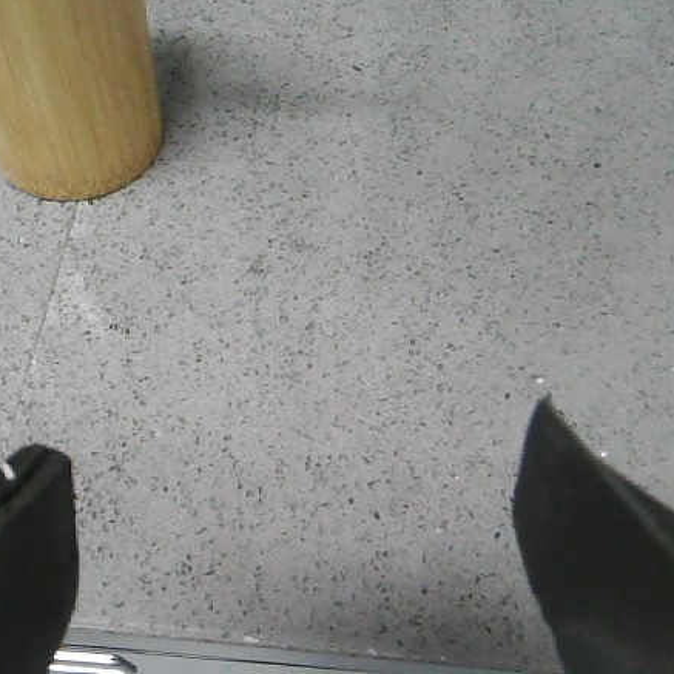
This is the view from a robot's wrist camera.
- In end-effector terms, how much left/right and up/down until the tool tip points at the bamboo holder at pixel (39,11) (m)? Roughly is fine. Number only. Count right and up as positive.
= (-0.09, 0.07)
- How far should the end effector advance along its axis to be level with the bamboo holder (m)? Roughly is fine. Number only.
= 0.18
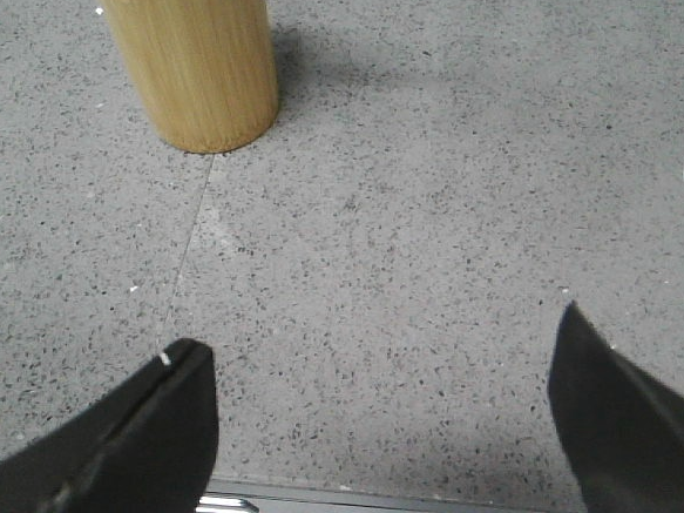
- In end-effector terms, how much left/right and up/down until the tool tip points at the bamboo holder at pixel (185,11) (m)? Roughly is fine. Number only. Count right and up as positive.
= (-0.09, 0.07)
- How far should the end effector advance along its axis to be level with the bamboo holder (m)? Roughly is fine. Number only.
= 0.18
